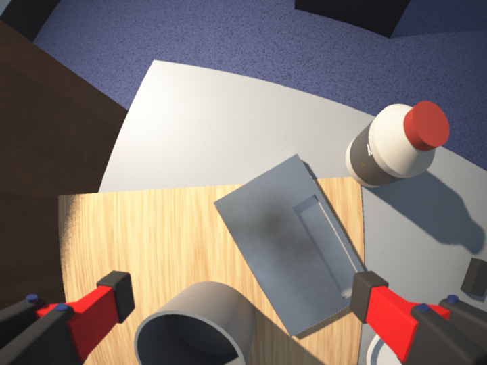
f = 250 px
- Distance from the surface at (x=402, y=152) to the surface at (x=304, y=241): 12 cm
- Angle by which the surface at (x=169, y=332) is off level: 90 deg
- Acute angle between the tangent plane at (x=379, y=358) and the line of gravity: 90 deg
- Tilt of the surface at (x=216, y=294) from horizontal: 90 deg
